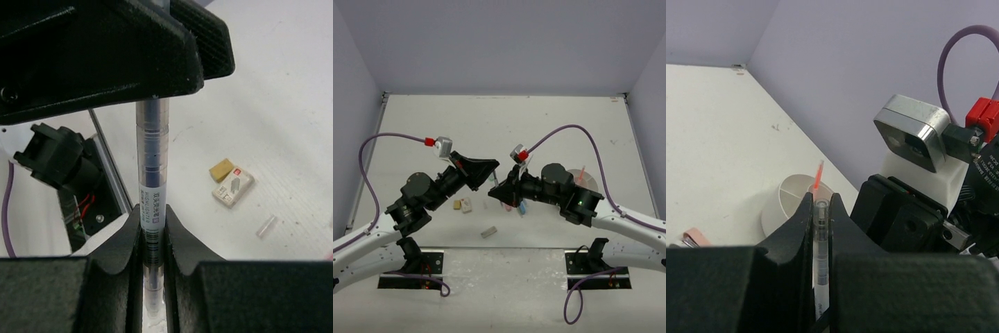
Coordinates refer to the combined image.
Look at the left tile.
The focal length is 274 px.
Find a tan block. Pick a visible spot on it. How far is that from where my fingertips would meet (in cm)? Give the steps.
Where the fingertips would meet: pixel (153, 203), depth ~ 14.9 cm
Tan block: pixel (221, 170), depth ~ 39.6 cm
Ahead = object depth - fingertip depth = 39.6 - 14.9 = 24.7 cm
Right of the fingertips ~ 9.5 cm
Down from the fingertips ~ -1.9 cm
Total distance = sqrt(ahead**2 + right**2 + down**2) = sqrt(24.7**2 + 9.5**2 + (-1.9)**2) = 26.5 cm
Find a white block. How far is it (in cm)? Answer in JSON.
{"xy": [235, 188], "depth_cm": 37.2}
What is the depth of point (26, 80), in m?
0.091
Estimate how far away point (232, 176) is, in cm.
38.0
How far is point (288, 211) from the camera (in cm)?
34.3
